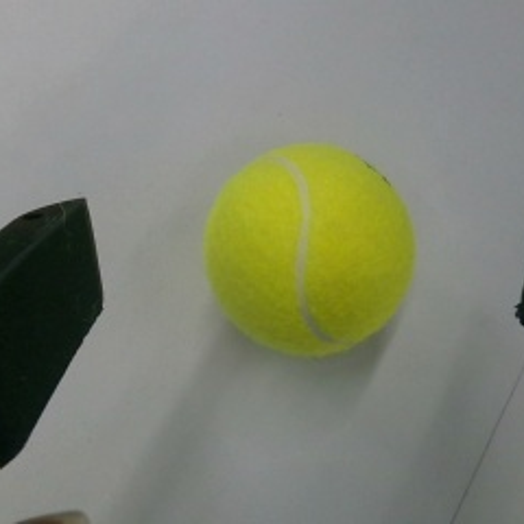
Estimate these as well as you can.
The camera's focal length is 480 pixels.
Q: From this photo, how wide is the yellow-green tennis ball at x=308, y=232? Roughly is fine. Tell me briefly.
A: 6 centimetres or so.
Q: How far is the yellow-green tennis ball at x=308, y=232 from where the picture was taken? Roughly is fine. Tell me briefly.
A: Looks like 12 centimetres.
